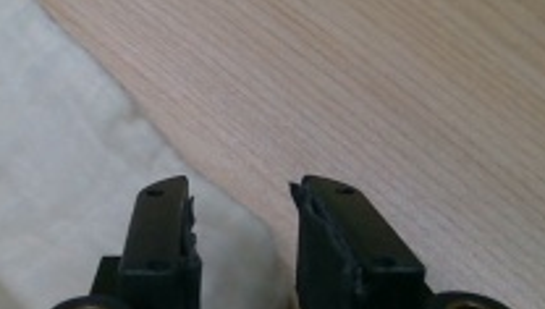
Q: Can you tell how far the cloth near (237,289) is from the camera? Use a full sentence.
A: In camera coordinates, the cloth near (237,289) has a depth of 114mm.
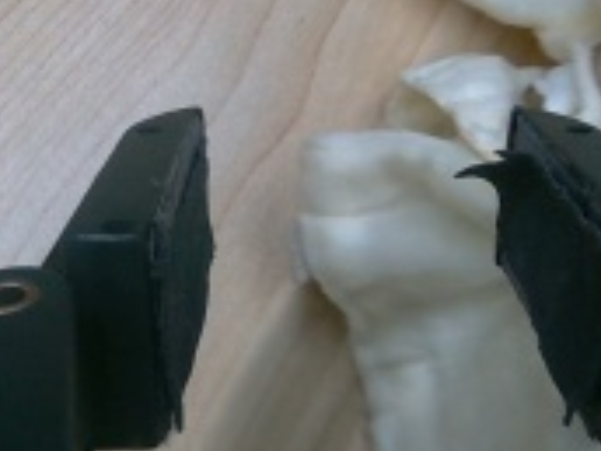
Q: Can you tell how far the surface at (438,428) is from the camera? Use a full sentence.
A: In camera coordinates, the surface at (438,428) has a depth of 129mm.
